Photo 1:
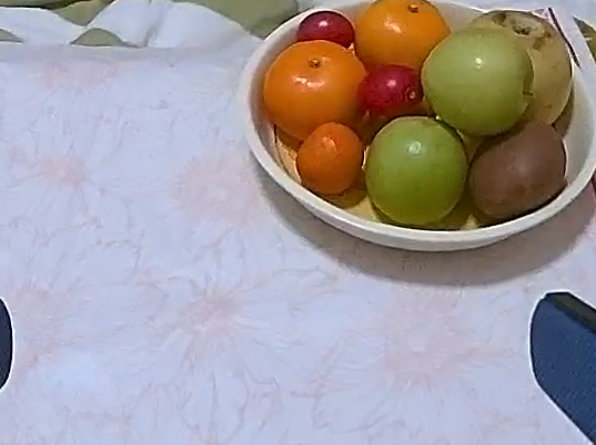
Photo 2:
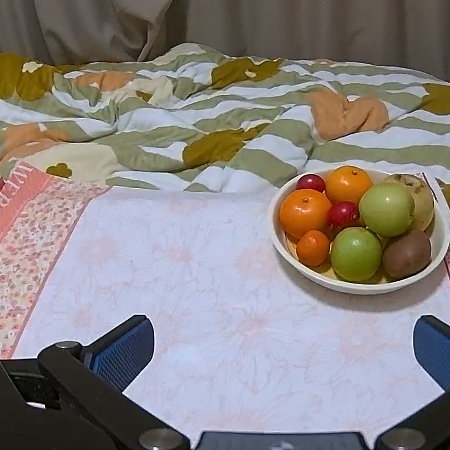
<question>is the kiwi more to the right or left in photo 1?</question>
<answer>Right</answer>
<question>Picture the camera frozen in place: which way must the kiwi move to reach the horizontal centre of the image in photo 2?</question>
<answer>Left</answer>
